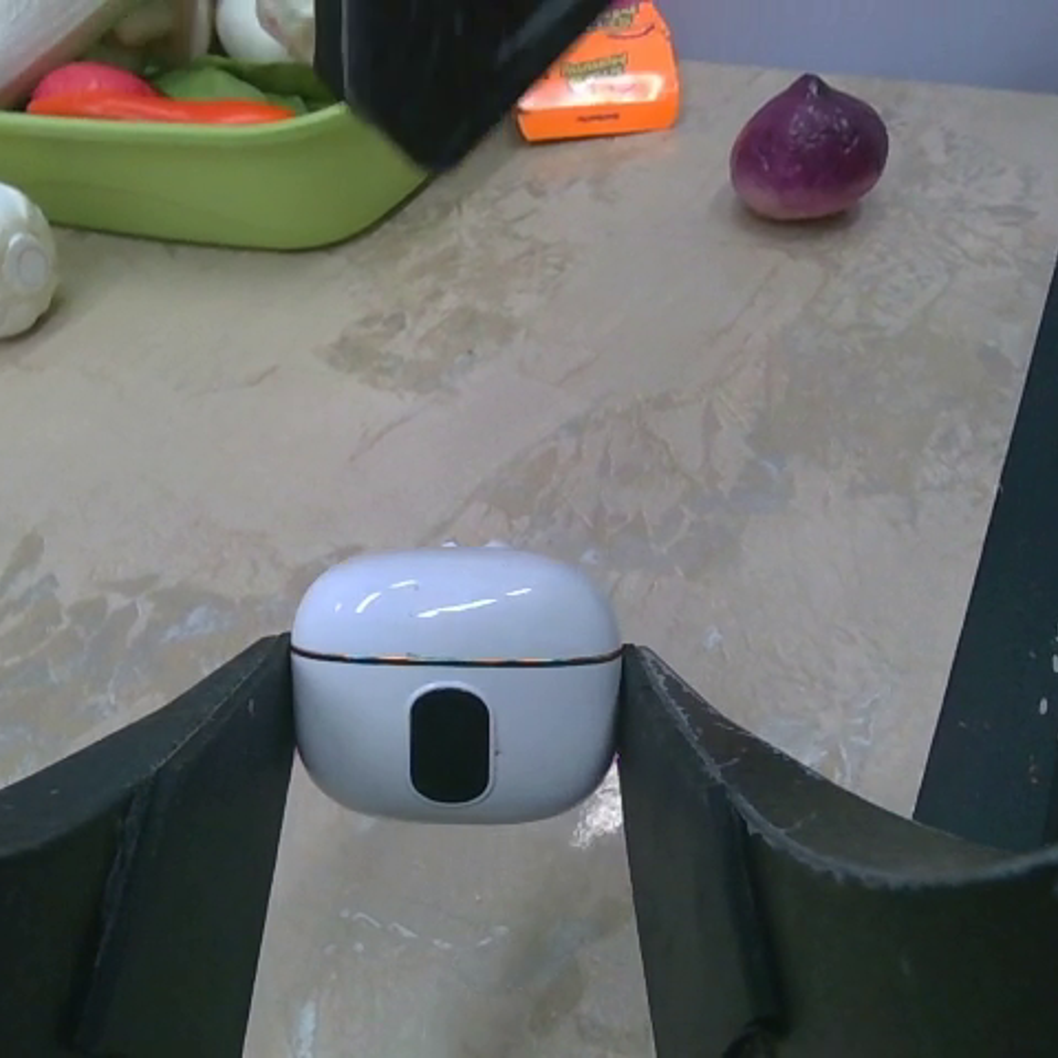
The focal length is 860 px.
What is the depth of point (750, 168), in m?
0.429
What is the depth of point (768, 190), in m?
0.426
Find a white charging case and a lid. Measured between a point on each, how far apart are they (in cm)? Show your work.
White charging case: at (457, 671), depth ≈ 12.9 cm
Lid: at (448, 605), depth ≈ 13.1 cm
Offset in the image plane ≈ 1.0 cm
Depth offset = 13.1 - 12.9 = 0.2 cm
Distance = √(offset in the image plane² + depth offset²) = √(1.0² + 0.2²) = 1.0 cm
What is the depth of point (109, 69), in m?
0.472
